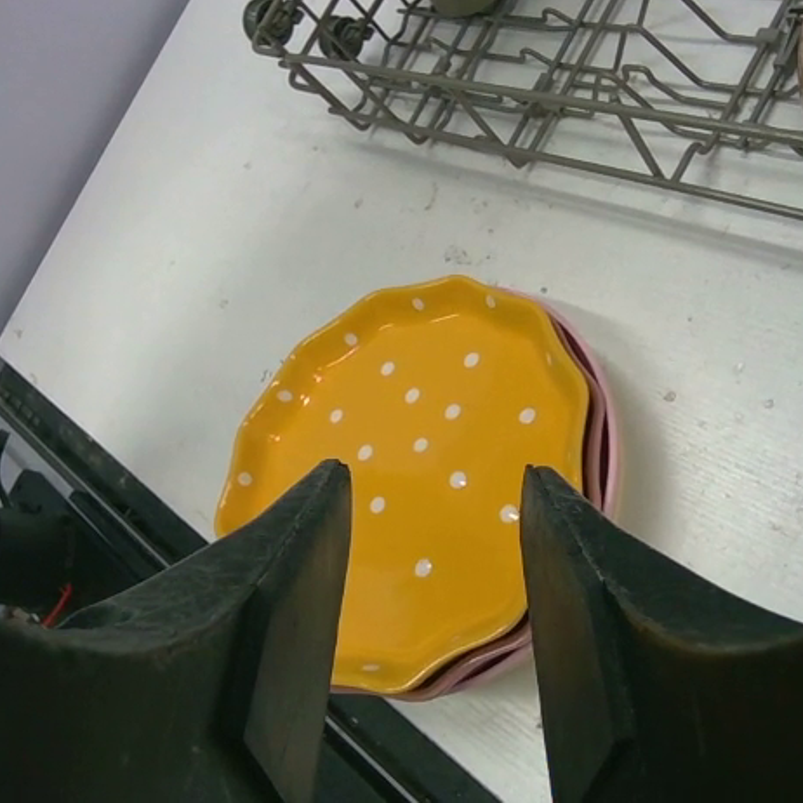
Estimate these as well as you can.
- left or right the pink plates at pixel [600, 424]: Right
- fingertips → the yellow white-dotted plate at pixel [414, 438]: 0.209 metres
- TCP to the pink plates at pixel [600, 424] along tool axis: 0.103 metres
